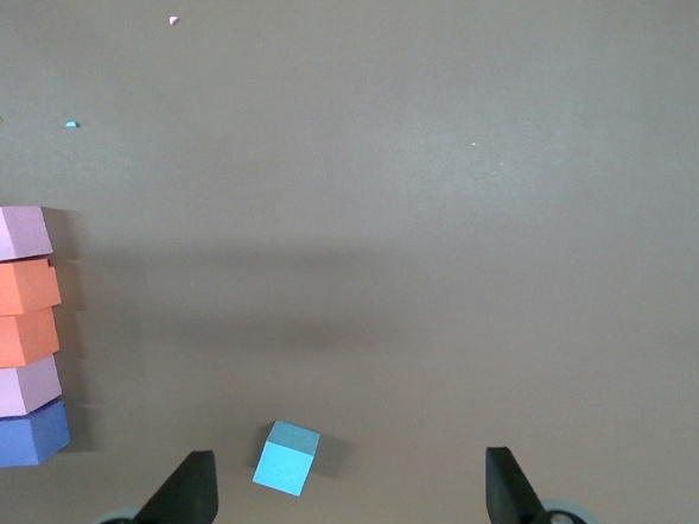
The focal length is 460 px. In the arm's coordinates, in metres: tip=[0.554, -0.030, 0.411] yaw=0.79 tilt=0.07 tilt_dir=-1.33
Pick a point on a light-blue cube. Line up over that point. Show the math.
Light-blue cube: at (288, 454)
Spot straight below the gripper: (382, 276)
Offset right in the picture ≈ -0.114 m
Offset up in the picture ≈ -0.210 m
Picture right, in the arm's axes = (cos(yaw), sin(yaw)) = (cos(0.79), sin(0.79)) = (0.704, 0.710)
Picture up, in the arm's axes = (-sin(yaw), cos(yaw)) = (-0.710, 0.704)
Move = offset right × picture right + offset up × picture up = -0.114 × (0.704, 0.710) + (-0.210) × (-0.710, 0.704) = (0.069, -0.229) m
Goal = tip + move = (0.554, -0.030) + (0.069, -0.229) = (0.623, -0.259) m
Distance to move = √(0.069² + (-0.229)²) = 0.239 m
Lined up before the move (within 0.02 m)? 0.239 ≥ 0.02, so no
